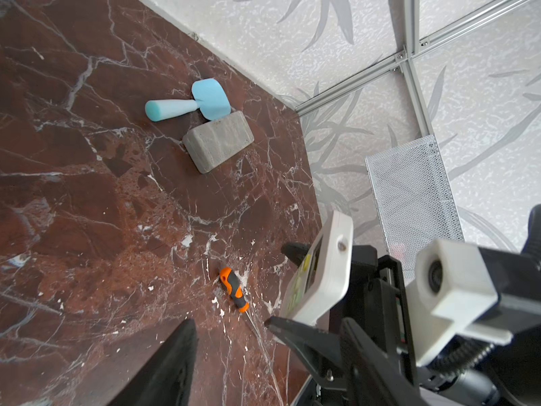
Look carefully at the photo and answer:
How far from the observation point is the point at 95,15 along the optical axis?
11.86 inches

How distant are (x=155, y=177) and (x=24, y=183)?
0.13 meters

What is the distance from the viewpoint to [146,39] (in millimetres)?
360

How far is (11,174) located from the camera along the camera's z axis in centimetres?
20.6

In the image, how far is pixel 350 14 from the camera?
54.2cm

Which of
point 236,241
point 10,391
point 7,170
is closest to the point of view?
point 10,391

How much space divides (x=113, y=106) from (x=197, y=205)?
0.17 meters

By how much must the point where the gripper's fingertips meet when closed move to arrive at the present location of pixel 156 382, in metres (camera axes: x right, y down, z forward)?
(-0.031, -0.004, -0.031)

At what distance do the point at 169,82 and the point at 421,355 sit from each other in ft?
1.49

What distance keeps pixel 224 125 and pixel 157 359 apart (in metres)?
0.40

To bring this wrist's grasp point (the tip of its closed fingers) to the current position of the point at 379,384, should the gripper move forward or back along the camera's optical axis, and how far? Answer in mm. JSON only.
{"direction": "back", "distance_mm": 31}

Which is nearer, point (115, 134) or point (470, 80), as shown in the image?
point (115, 134)

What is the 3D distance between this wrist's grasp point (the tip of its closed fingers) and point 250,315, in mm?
357

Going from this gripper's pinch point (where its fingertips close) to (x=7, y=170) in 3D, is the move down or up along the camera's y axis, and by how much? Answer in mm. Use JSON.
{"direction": "up", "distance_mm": 78}

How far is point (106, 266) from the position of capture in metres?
0.25

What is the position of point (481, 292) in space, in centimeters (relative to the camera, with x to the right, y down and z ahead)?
(9.8, 3.9, 10.7)

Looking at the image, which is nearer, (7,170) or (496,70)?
(7,170)

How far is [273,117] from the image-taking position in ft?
2.21

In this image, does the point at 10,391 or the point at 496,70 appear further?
the point at 496,70

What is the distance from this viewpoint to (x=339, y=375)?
145 millimetres

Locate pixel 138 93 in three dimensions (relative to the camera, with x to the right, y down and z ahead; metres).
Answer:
(-0.193, -0.149, 0.328)

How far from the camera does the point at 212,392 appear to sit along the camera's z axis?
324 millimetres

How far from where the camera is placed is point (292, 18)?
0.52 meters

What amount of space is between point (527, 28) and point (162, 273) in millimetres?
976

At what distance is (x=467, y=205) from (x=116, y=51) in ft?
2.83

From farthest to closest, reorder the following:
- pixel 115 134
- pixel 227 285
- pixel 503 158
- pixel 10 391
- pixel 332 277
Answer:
pixel 503 158
pixel 227 285
pixel 115 134
pixel 10 391
pixel 332 277

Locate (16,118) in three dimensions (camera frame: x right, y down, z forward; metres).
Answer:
(-0.245, -0.076, 0.217)
